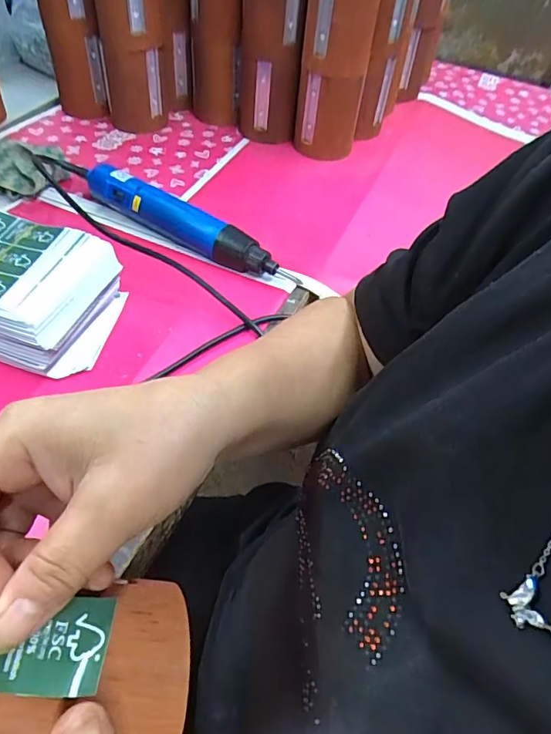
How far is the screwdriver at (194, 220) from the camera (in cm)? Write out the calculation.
Edge pixels: (86, 174), (278, 272)
Actual span across the view ~ 22.3 cm
Apparent span = sqrt((278 - 86)**2 + (272 - 174)**2) = 216 px
Focal length ~ 500 px
Distance from the camera = focal length * actual span / apparent span = 500 * 22.3 / 216 = 51.6 cm
